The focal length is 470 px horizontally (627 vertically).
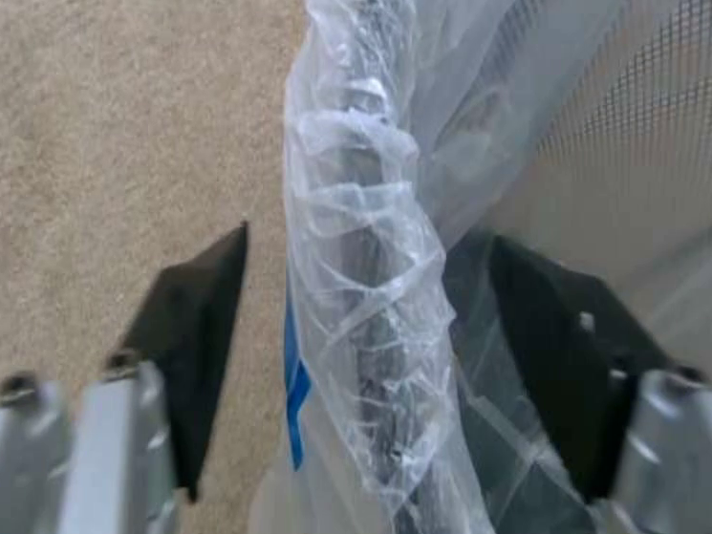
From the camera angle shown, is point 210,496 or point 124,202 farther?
point 124,202

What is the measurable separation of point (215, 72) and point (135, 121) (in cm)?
7.0

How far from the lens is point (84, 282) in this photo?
32.8 cm

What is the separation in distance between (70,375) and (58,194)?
0.347 feet

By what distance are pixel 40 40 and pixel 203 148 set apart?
0.153 m

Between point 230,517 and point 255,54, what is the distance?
0.863 feet

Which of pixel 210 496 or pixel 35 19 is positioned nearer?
pixel 210 496

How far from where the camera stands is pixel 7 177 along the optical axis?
1.105 feet

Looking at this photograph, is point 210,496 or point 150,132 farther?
point 150,132

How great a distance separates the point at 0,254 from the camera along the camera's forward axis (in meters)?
0.324

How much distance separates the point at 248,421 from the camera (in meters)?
0.307

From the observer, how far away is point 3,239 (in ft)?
1.071

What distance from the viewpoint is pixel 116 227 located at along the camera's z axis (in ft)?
1.115

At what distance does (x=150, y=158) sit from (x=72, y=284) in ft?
0.299

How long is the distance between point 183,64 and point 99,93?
69 mm

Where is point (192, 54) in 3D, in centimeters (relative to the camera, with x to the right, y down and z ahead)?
(-13.2, -12.9, 37.0)

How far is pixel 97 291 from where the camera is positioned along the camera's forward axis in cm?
32.7

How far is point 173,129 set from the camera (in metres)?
0.360

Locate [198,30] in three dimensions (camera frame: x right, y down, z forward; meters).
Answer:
(-0.129, -0.146, 0.375)

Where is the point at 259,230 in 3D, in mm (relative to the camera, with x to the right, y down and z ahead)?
(-72, -20, 347)

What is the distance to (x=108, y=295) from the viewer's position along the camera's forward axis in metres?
0.328
